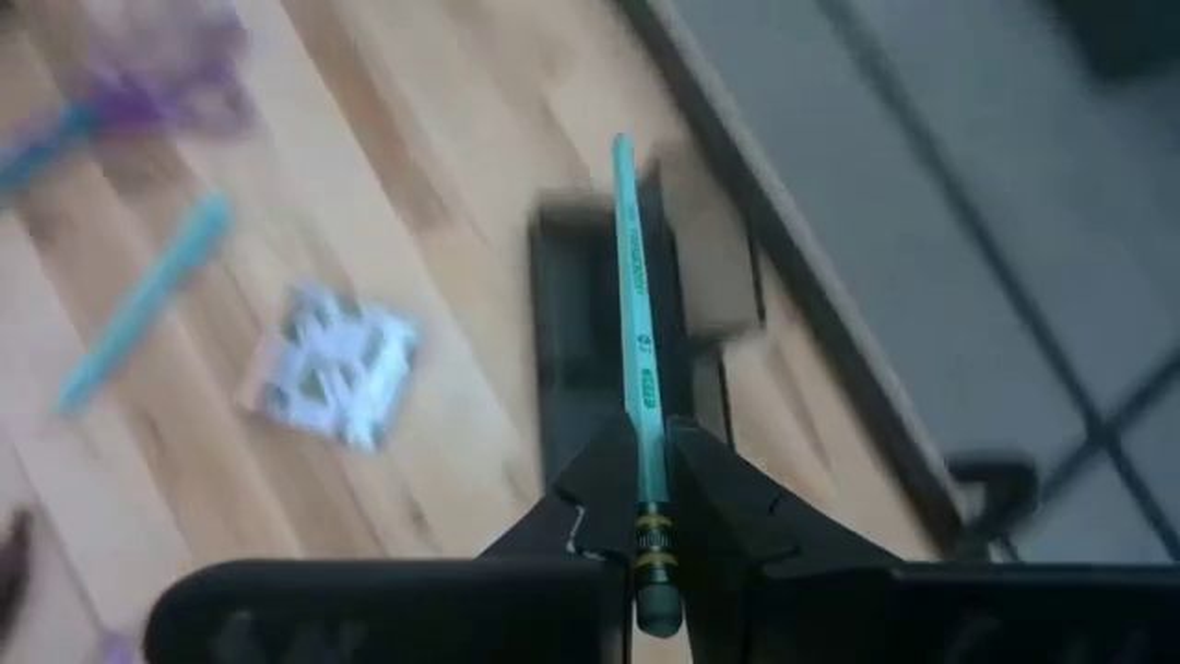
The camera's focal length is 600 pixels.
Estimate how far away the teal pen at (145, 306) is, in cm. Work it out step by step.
Physical size ~ 13.7 cm
Opposite edges: (65, 414), (226, 198)
Size in pixels = sqrt((226 - 65)**2 + (414 - 198)**2) = 269 px
Distance from the camera = focal length * physical size / size in pixels = 600 * 13.7 / 269 = 30.6 cm
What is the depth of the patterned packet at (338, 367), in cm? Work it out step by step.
Physical size ~ 7.9 cm
Opposite edges: (265, 338), (400, 392)
Size in pixels = sqrt((400 - 265)**2 + (392 - 338)**2) = 145 px
Distance from the camera = focal length * physical size / size in pixels = 600 * 7.9 / 145 = 32.7 cm
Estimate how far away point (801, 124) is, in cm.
166.6
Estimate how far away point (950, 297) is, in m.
1.676
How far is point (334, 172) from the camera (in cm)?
36.6
